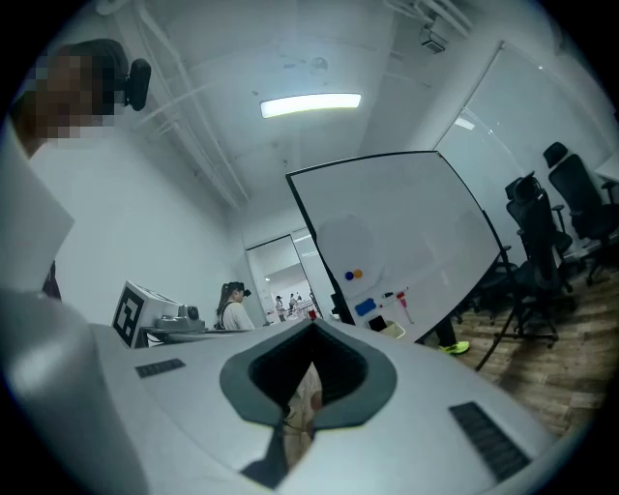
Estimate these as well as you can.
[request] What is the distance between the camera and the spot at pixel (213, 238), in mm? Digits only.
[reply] 2140
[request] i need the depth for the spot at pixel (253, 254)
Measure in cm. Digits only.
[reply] 271.9
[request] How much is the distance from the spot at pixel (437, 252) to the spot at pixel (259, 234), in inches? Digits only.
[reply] 108.9
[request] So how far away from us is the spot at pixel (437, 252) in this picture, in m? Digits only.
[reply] 0.550
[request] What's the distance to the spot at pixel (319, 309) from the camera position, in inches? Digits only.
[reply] 96.3
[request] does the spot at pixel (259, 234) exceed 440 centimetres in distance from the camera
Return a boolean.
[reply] False
